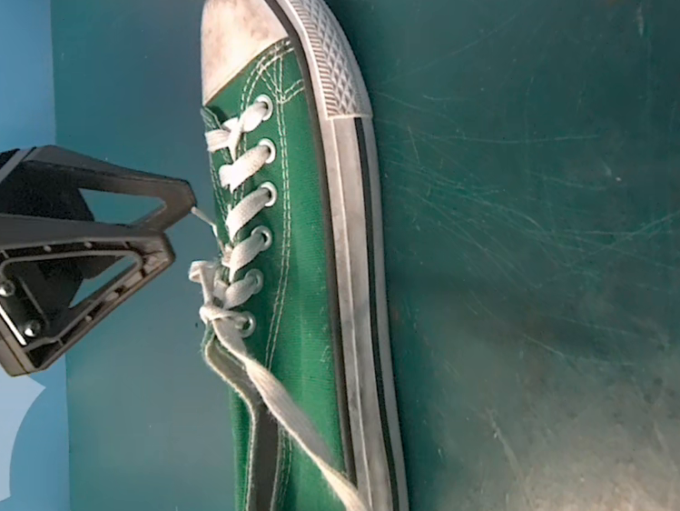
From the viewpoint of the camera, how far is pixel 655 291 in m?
0.158

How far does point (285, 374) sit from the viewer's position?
0.248 metres

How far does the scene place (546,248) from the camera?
0.184m

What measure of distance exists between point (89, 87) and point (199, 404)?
364mm

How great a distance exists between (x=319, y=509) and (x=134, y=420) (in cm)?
36.3

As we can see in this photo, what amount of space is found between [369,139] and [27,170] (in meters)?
0.158

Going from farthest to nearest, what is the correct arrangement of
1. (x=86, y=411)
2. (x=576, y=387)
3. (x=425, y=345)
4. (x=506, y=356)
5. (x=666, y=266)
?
(x=86, y=411)
(x=425, y=345)
(x=506, y=356)
(x=576, y=387)
(x=666, y=266)

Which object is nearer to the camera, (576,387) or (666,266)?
(666,266)

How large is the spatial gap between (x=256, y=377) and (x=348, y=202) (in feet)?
0.230

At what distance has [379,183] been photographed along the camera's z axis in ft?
0.810

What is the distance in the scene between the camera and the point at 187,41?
1.324 ft

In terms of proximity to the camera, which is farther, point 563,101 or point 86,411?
point 86,411

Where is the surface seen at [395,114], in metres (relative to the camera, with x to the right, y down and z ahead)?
(0.022, -0.052, 0.236)

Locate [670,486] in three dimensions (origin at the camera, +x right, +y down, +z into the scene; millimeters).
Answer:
(84, 54, 160)

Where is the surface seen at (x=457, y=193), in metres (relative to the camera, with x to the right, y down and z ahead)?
(0.041, -0.021, 0.213)

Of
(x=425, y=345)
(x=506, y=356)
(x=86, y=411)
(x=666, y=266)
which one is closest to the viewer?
(x=666, y=266)

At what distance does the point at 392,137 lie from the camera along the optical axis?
0.239 metres

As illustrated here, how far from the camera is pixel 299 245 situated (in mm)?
244

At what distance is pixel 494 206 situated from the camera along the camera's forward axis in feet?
0.654

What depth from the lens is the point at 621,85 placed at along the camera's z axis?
16.1 centimetres

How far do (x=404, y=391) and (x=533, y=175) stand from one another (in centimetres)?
9.9

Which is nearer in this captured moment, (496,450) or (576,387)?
(576,387)

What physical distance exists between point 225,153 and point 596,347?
0.556ft
